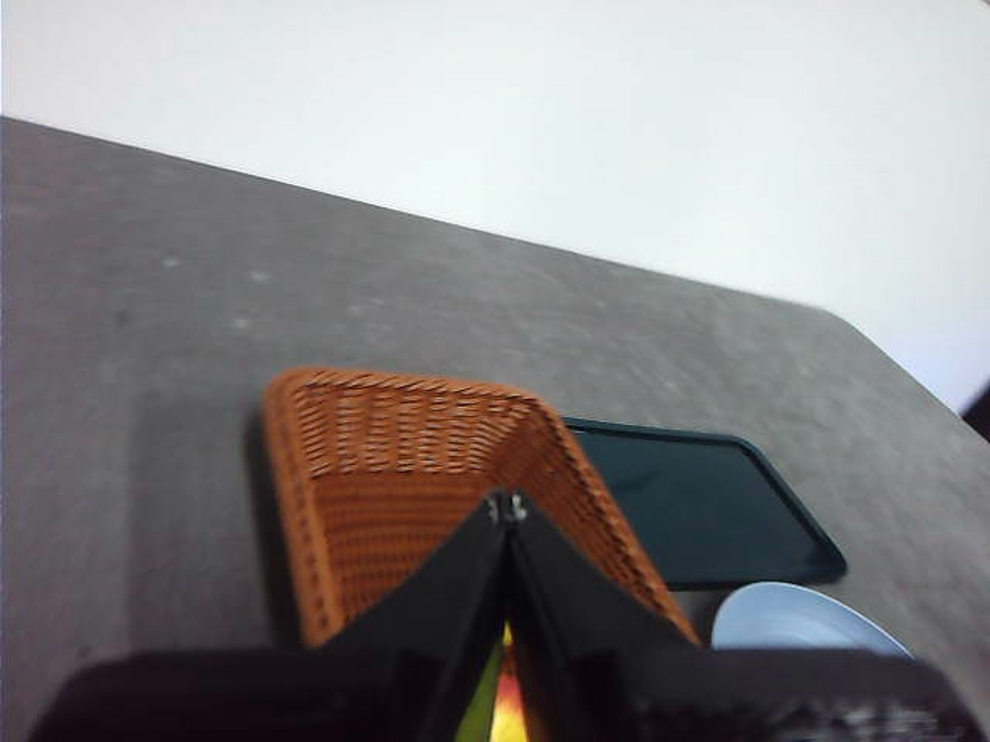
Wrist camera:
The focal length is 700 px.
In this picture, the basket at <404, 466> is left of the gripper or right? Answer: The lateral correction needed for the basket at <404, 466> is to the left.
